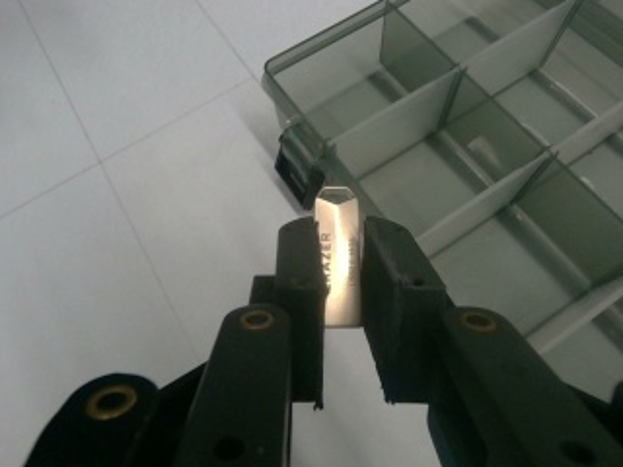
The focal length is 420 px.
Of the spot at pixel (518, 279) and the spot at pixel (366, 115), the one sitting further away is the spot at pixel (366, 115).
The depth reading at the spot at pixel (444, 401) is 66 millimeters.
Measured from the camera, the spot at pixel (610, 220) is 143 millimeters away.
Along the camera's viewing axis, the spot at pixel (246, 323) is 69 millimeters out.
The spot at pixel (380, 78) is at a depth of 217 millimeters.
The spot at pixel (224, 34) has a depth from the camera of 239 millimeters.
